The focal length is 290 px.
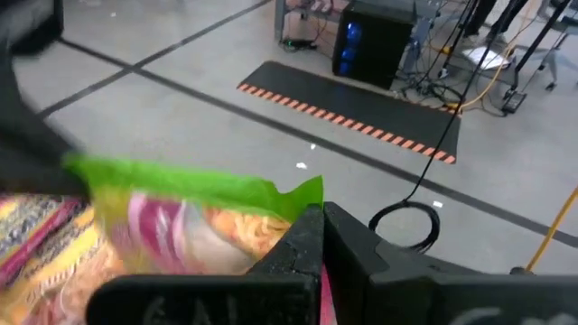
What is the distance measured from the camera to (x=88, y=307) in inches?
1.43

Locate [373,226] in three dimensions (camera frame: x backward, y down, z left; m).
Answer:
(-1.139, 0.237, -0.326)

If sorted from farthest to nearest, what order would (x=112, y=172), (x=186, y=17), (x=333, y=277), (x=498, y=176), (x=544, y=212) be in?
(x=186, y=17), (x=498, y=176), (x=544, y=212), (x=112, y=172), (x=333, y=277)

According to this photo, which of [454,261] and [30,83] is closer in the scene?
[454,261]

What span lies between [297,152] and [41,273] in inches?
56.05

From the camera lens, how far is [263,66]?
224.8 cm

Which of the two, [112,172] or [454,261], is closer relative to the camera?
[112,172]

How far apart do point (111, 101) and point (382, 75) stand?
182.4 centimetres

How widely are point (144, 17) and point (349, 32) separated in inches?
76.04

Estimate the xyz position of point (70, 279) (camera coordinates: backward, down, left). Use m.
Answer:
(-0.238, 0.094, 0.180)

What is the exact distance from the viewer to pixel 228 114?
1.815 m

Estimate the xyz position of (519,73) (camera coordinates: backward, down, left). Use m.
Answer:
(-2.356, -0.748, -1.873)

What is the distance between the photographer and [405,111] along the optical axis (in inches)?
78.13

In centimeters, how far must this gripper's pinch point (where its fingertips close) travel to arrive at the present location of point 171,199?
5.8

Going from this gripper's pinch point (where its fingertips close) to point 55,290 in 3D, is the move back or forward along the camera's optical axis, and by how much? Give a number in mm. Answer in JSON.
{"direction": "forward", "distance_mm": 122}

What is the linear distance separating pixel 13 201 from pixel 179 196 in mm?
263

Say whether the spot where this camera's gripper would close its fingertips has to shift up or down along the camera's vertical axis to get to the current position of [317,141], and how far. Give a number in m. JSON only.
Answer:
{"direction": "up", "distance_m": 0.159}

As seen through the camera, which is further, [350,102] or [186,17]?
[186,17]

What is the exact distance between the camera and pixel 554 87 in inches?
93.38

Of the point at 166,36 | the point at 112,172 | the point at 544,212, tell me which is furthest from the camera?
the point at 166,36

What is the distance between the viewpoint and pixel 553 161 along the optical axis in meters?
1.774

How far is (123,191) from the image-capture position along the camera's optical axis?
12.0 centimetres

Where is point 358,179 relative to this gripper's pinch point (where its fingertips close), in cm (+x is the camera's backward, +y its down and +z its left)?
(-142.4, 5.4, -34.7)

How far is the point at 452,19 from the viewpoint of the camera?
8.741 ft

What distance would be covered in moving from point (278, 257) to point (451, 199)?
1657 mm

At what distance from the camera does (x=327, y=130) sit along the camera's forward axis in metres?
1.785

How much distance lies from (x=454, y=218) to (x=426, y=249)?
1.128 feet
